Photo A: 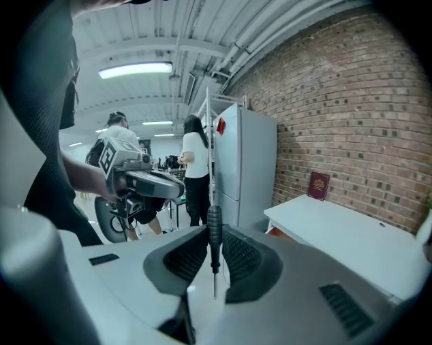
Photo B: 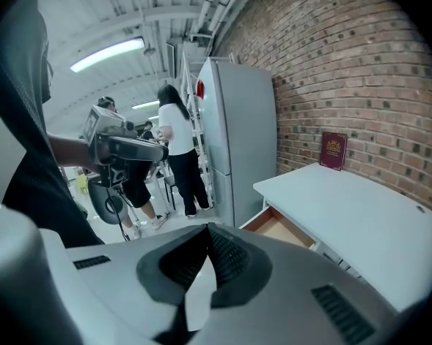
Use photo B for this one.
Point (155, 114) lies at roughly 3389 millimetres from the camera.
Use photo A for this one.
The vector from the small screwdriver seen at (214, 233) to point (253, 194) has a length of 966 millimetres.
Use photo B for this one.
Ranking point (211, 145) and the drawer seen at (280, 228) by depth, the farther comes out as point (211, 145).
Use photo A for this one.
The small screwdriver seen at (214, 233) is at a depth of 105 millimetres.
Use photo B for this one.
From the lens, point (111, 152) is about 154 millimetres away.
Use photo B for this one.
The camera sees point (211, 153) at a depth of 1019 millimetres.
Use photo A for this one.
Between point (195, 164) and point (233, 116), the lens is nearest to point (233, 116).
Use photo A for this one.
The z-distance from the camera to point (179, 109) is 3085 millimetres.
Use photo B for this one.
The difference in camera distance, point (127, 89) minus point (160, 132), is 1245 millimetres.
